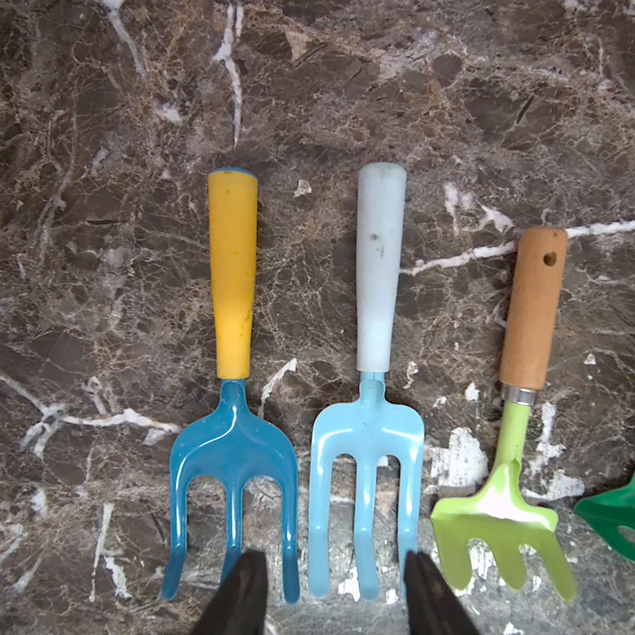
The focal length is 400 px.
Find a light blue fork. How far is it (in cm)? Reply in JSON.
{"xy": [365, 429], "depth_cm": 22.0}
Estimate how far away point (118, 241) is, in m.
0.224
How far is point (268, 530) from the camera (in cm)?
23.1
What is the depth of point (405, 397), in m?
0.231
